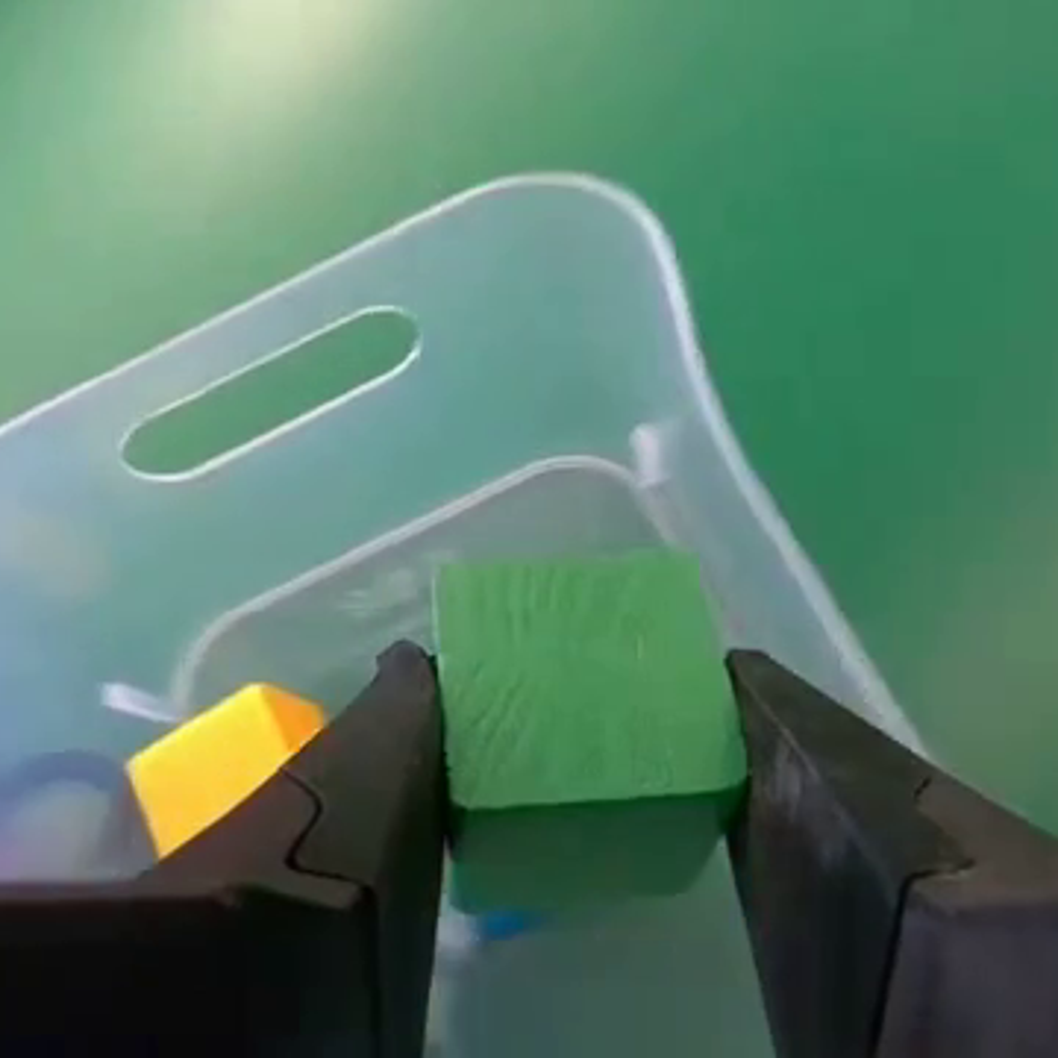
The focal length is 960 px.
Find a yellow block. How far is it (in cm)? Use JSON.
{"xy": [221, 771], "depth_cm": 18.1}
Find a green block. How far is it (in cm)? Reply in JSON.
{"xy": [583, 709], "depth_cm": 9.2}
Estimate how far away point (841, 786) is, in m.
0.074
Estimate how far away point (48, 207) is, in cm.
28.8
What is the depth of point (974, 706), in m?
0.192
